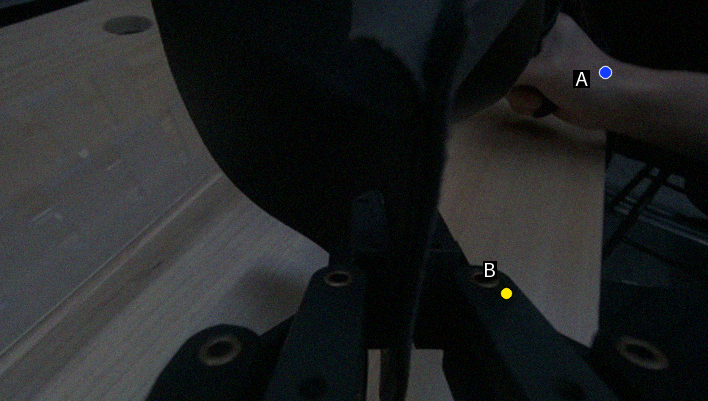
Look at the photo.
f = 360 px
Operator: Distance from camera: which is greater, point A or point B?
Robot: Probably point A.
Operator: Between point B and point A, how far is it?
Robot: Looks like 329 millimeters.
